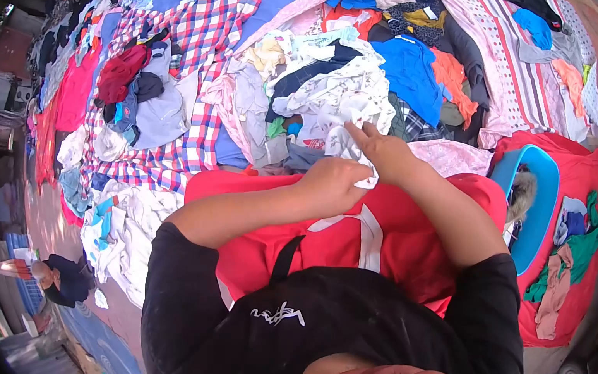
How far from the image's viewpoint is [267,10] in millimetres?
955

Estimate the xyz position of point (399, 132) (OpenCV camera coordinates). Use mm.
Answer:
(297, -158, 645)

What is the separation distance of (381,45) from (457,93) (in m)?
0.334

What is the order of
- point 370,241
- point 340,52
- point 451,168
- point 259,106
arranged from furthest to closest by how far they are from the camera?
point 259,106 > point 340,52 > point 451,168 > point 370,241

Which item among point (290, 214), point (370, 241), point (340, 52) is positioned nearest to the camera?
point (290, 214)

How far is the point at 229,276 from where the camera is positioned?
18.10 inches

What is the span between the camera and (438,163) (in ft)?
2.010

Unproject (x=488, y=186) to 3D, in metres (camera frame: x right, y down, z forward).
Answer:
(0.357, 0.010, 0.345)

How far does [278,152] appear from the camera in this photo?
2.770 ft

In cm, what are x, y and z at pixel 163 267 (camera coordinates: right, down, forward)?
(-19.8, 12.1, 29.2)

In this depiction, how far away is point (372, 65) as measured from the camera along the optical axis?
0.643 m

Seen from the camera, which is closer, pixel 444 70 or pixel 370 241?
pixel 370 241

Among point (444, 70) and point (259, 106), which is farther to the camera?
point (259, 106)

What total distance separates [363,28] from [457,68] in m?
0.400

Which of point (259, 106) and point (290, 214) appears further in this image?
point (259, 106)

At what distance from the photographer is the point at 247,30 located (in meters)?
0.971

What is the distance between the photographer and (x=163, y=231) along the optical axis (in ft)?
1.153

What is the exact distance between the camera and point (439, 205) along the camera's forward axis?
12.61 inches

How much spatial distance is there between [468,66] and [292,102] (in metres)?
0.656

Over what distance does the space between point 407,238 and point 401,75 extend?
533 mm

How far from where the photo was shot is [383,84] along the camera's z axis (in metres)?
0.618

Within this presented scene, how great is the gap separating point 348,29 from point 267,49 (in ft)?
1.133

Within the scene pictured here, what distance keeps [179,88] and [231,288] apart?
39.99 inches
